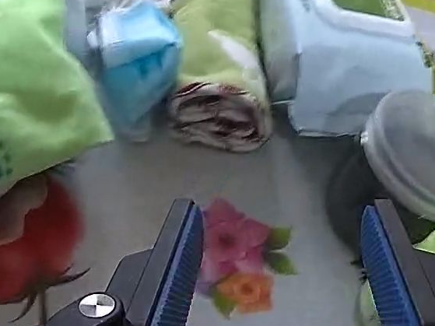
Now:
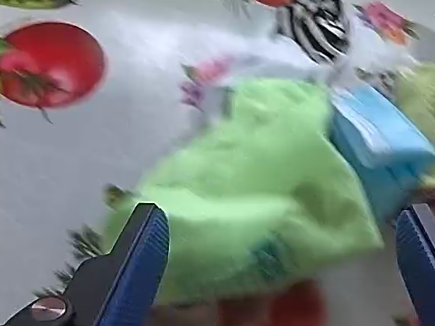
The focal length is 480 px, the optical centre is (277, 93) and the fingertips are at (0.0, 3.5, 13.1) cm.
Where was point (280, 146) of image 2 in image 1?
out of view
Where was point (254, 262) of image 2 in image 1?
out of view
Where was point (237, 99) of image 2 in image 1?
out of view
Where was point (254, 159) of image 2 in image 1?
out of view
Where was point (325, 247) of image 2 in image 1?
[41, 142]
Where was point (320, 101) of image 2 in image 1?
[49, 2]
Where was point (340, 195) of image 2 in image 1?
[59, 88]
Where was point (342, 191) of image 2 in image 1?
[63, 84]
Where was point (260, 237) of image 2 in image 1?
out of view
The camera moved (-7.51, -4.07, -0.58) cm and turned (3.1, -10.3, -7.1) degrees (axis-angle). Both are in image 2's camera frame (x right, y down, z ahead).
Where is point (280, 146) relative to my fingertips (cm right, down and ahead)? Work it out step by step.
In image 1: out of view, so can't triangulate
Depth ≈ 18.2 cm
Right of the camera = (x - centre x) · depth / focal length = (280 - 277) · 18.2 / 480 = 0.1 cm
Down from the camera = (y - centre y) · depth / focal length = (146 - 93) · 18.2 / 480 = 2.0 cm
Offset = (right, down, depth) - fingertips = (0.1, 2.0, 18.2) - (0.0, 3.5, 13.1) = (0.1, -1.5, 5.1) cm
Between the fingers? no
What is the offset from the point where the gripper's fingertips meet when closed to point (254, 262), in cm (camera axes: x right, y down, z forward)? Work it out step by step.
In image 1: out of view, so can't triangulate
Depth ≈ 15.7 cm
Right of the camera ≈ -0.8 cm
Down from the camera ≈ 5.8 cm
Offset = (right, down, depth) - fingertips = (-0.8, 5.8, 15.7) - (0.0, 3.5, 13.1) = (-0.8, 2.3, 2.6) cm
Between the fingers? no
